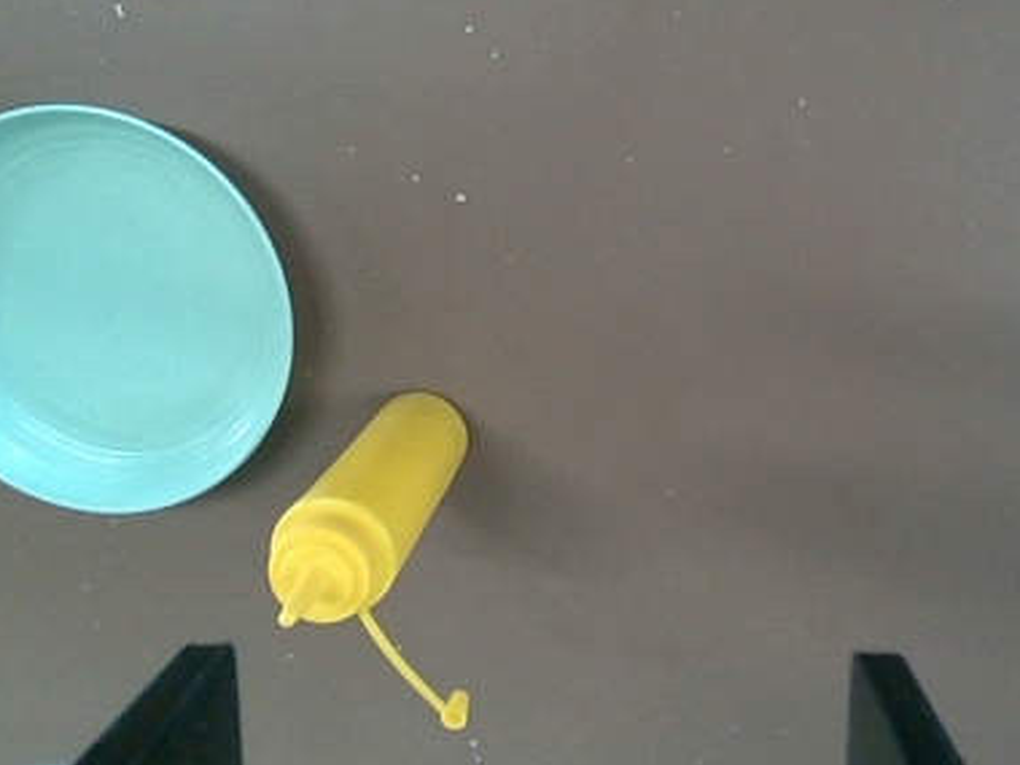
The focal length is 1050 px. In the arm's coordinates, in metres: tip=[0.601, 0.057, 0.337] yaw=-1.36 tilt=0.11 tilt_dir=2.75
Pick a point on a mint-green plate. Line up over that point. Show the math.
Mint-green plate: pixel (87, 289)
Going straight down, the gripper lands at: (635, 279)
Gap right in the picture ≈ -0.268 m
Gap up in the picture ≈ -0.005 m
Picture right, in the arm's axes = (cos(yaw), sin(yaw)) = (cos(-1.36), sin(-1.36)) = (0.209, -0.978)
Picture up, in the arm's axes = (-sin(yaw), cos(yaw)) = (0.978, 0.209)
Move = gap right × picture right + gap up × picture up = -0.268 × (0.209, -0.978) + (-0.005) × (0.978, 0.209) = (-0.061, 0.261) m
New position = tip + move = (0.601, 0.057) + (-0.061, 0.261) = (0.540, 0.318) m
Distance to move = √((-0.061)² + 0.261²) = 0.268 m
Lined up already (within 0.02 m)? 0.268 ≥ 0.02, so no
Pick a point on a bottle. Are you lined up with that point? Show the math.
Bottle: pixel (343, 540)
Going straight down, the gripper lands at: (635, 279)
Gap right in the picture ≈ -0.101 m
Gap up in the picture ≈ -0.069 m
Picture right, in the arm's axes = (cos(yaw), sin(yaw)) = (cos(-1.36), sin(-1.36)) = (0.209, -0.978)
Picture up, in the arm's axes = (-sin(yaw), cos(yaw)) = (0.978, 0.209)
Move = gap right × picture right + gap up × picture up = -0.101 × (0.209, -0.978) + (-0.069) × (0.978, 0.209) = (-0.089, 0.084) m
New position = tip + move = (0.601, 0.057) + (-0.089, 0.084) = (0.512, 0.141) m
Distance to move = √((-0.089)² + 0.084²) = 0.122 m
Lined up (within 0.02 m)? 0.122 ≥ 0.02, so no
